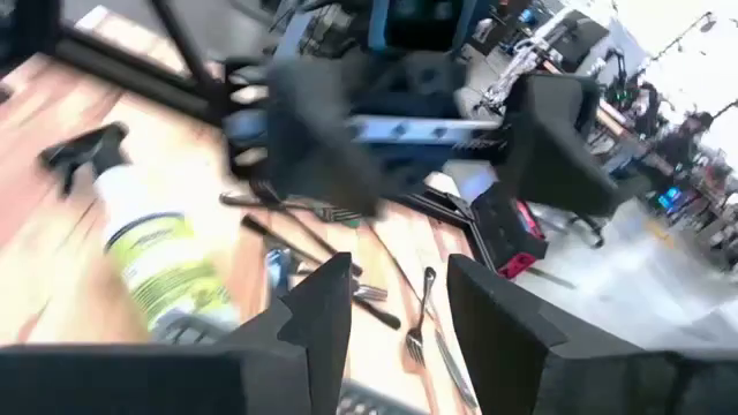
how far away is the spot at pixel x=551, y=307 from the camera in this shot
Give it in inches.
Approximately 2.9in.

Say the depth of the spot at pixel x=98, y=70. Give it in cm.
Its depth is about 47.6cm.

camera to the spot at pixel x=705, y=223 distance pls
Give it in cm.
429.6cm or so.

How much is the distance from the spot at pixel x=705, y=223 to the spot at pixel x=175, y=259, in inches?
224.1in

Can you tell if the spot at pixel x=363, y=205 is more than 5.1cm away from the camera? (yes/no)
Yes.

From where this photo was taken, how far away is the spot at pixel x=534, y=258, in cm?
It's about 194.1cm away.

